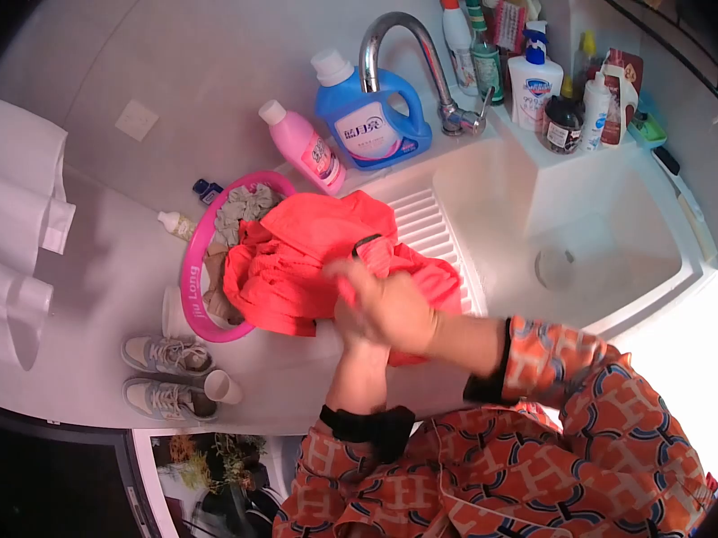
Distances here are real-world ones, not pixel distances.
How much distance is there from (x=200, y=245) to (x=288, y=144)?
0.341 metres

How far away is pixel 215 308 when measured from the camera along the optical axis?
54.3cm

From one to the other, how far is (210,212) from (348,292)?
499 mm

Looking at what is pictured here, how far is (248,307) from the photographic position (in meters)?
0.407

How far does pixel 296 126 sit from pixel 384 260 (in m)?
0.285

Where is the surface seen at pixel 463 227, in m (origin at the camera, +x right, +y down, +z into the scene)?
(0.236, -0.094, 0.585)

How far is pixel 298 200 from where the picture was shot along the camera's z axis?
1.458 feet

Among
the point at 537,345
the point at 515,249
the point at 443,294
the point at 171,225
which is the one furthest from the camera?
the point at 171,225

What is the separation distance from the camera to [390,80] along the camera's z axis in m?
0.377

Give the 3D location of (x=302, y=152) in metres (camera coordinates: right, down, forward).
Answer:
(-0.101, -0.210, 0.458)

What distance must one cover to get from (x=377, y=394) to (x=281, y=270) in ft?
0.729

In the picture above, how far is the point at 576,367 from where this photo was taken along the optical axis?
0.185 meters

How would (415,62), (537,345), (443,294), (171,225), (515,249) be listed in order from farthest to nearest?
(171,225) > (515,249) > (415,62) > (443,294) > (537,345)

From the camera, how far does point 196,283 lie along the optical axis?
0.562 meters

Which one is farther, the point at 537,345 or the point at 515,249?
the point at 515,249

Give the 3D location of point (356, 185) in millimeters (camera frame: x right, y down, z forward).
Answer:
(-6, -175, 562)

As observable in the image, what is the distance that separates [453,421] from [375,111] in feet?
1.577

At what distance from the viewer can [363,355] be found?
300mm

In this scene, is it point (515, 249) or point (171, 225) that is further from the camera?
point (171, 225)

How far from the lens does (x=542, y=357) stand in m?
0.210

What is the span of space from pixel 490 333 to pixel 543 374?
0.070 m

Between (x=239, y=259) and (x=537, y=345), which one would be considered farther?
(x=239, y=259)

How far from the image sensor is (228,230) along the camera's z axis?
0.583 m
